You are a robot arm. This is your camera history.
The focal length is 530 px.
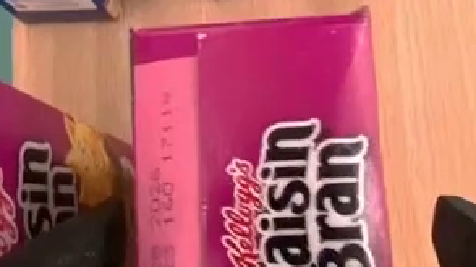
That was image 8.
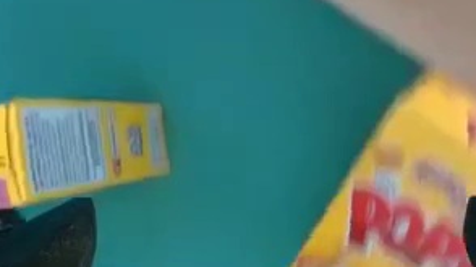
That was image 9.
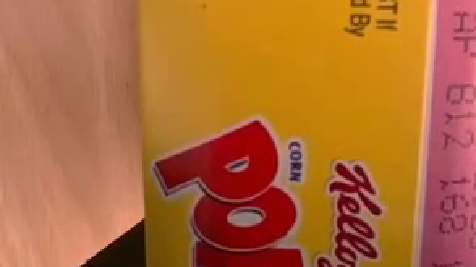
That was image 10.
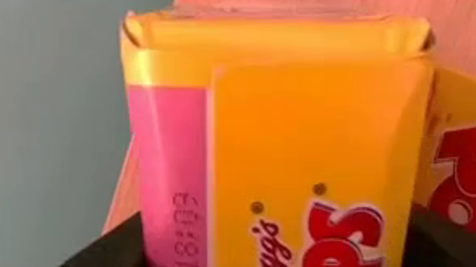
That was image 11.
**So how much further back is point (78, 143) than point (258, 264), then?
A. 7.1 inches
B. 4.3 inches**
A.

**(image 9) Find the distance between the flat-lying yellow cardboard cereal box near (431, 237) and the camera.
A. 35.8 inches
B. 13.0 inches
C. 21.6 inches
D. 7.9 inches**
D.

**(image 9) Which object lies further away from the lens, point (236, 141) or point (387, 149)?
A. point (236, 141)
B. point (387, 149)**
A.

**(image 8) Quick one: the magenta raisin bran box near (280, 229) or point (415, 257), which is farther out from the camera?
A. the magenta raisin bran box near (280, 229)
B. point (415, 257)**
B.

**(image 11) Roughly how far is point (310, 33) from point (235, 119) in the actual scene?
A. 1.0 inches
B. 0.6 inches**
B.

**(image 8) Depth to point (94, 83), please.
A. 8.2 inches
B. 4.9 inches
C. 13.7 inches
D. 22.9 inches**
A.

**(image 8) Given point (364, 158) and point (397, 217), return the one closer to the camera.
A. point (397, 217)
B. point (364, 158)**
B.

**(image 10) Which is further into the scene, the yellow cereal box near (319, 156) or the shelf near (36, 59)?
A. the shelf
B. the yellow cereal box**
A.

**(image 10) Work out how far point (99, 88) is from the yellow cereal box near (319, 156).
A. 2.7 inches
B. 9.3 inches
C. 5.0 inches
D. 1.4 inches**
C.

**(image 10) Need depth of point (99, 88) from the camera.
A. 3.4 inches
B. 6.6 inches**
B.

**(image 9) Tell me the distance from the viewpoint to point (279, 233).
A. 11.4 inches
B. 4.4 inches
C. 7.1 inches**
A.

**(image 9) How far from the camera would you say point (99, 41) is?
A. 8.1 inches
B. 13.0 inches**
B.

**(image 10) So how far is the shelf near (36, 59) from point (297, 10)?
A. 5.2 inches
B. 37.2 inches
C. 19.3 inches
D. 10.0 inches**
A.

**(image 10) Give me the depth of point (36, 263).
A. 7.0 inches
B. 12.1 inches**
A.

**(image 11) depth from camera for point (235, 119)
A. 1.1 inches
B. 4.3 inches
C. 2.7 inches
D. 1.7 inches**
C.

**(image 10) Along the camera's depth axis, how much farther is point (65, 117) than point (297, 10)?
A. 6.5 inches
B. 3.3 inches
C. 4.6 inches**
C.

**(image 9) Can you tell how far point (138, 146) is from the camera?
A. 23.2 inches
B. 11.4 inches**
B.

